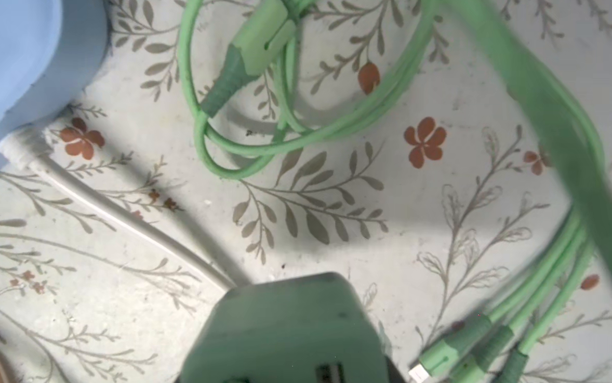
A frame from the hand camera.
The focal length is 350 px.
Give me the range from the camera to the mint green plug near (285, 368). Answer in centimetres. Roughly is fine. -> Its depth is about 7 cm.
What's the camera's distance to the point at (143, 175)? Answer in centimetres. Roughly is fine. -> It's about 13 cm away.
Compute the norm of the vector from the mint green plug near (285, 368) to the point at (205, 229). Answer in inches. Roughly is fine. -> That's roughly 3 in.
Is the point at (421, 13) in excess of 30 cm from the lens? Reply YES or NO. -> NO
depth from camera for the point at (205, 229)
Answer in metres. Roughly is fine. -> Estimated at 0.14 m.
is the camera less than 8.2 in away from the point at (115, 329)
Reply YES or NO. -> YES
